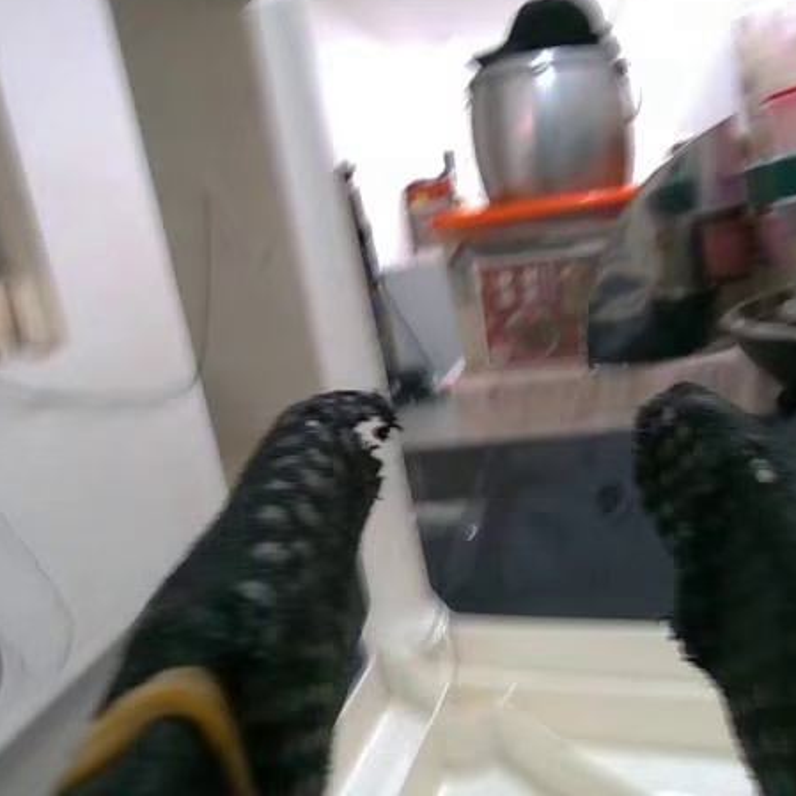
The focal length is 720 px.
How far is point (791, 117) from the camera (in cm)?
104.3
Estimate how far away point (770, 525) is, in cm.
6.9
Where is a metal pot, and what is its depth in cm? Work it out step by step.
Position in the image: (550, 112)
Endpoints: (472, 131), (634, 111)
Span in the image = √((634 - 472)² + (131 - 111)²) = 163 px
Physical span ≈ 25.6 cm
Depth = focal length · physical span / span in the image = 720 · 25.6 / 163 = 113.1 cm
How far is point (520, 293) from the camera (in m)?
1.110
